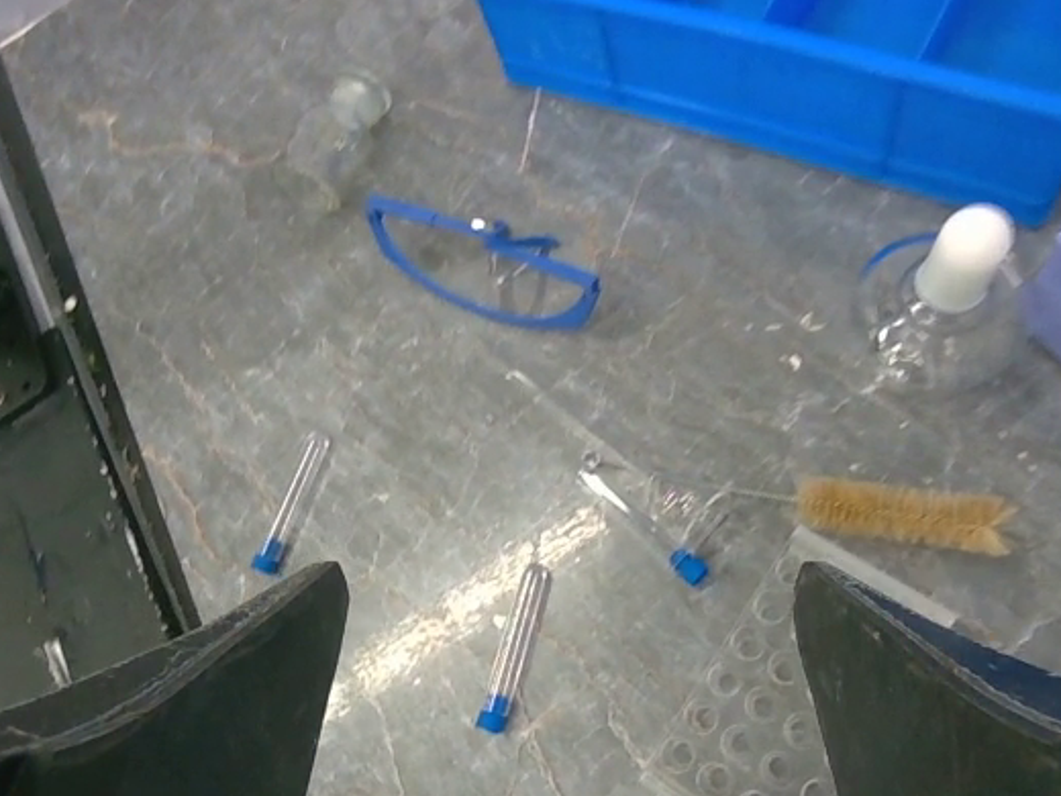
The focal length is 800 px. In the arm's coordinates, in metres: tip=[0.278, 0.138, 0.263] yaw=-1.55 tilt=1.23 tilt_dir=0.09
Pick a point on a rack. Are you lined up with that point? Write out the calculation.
Rack: pixel (778, 723)
Where the gripper would land if lowered straight down: (669, 703)
Error right in the picture ~ 0.050 m
Error up in the picture ~ -0.010 m
Picture right, in the arm's axes = (cos(yaw), sin(yaw)) = (cos(-1.55), sin(-1.55)) = (0.021, -1.000)
Picture up, in the arm's axes = (-sin(yaw), cos(yaw)) = (1.000, 0.021)
Move = error right * picture right + error up * picture up = 0.050 * (0.021, -1.000) + (-0.010) * (1.000, 0.021) = (-0.009, -0.050) m
Target = tip + move = (0.278, 0.138) + (-0.009, -0.050) = (0.269, 0.088) m
Length of the move = sqrt((-0.009)**2 + (-0.050)**2) = 0.051 m
Lined up (within 0.02 m)? 0.051 >= 0.02, so no
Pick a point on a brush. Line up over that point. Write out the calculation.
Brush: pixel (906, 513)
Where the gripper would land if lowered straight down: (669, 703)
Error right in the picture ~ 0.114 m
Error up in the picture ~ 0.079 m
Picture right, in the arm's axes = (cos(yaw), sin(yaw)) = (cos(-1.55), sin(-1.55)) = (0.021, -1.000)
Picture up, in the arm's axes = (-sin(yaw), cos(yaw)) = (1.000, 0.021)
Move = error right * picture right + error up * picture up = 0.114 * (0.021, -1.000) + 0.079 * (1.000, 0.021) = (0.081, -0.112) m
Target = tip + move = (0.278, 0.138) + (0.081, -0.112) = (0.359, 0.026) m
Length of the move = sqrt(0.081**2 + (-0.112)**2) = 0.138 m
Lined up before moving (within 0.02 m)? 0.138 >= 0.02, so no
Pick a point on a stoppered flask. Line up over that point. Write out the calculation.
Stoppered flask: pixel (945, 305)
Where the gripper would land if lowered straight down: (669, 703)
Error right in the picture ~ 0.131 m
Error up in the picture ~ 0.155 m
Picture right, in the arm's axes = (cos(yaw), sin(yaw)) = (cos(-1.55), sin(-1.55)) = (0.021, -1.000)
Picture up, in the arm's axes = (-sin(yaw), cos(yaw)) = (1.000, 0.021)
Move = error right * picture right + error up * picture up = 0.131 * (0.021, -1.000) + 0.155 * (1.000, 0.021) = (0.158, -0.128) m
Target = tip + move = (0.278, 0.138) + (0.158, -0.128) = (0.436, 0.010) m
Length of the move = sqrt(0.158**2 + (-0.128)**2) = 0.203 m
Lined up before moving (within 0.02 m)? 0.203 >= 0.02, so no
